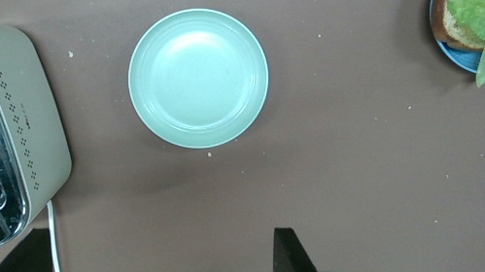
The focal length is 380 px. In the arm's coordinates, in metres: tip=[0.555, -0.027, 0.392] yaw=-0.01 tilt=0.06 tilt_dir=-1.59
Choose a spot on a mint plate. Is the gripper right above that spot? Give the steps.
Mint plate: pixel (198, 78)
Spot straight below the gripper: (181, 95)
Gap right in the picture ≈ 0.027 m
Gap up in the picture ≈ 0.025 m
Picture right, in the arm's axes = (cos(yaw), sin(yaw)) = (cos(-0.01), sin(-0.01)) = (1.000, -0.010)
Picture up, in the arm's axes = (-sin(yaw), cos(yaw)) = (0.010, 1.000)
Move = gap right × picture right + gap up × picture up = 0.027 × (1.000, -0.010) + 0.025 × (0.010, 1.000) = (0.027, 0.025) m
Target = tip + move = (0.555, -0.027) + (0.027, 0.025) = (0.582, -0.002) m
Length of the move = √(0.027² + 0.025²) = 0.037 m
Lined up (within 0.02 m)? 0.037 ≥ 0.02, so no
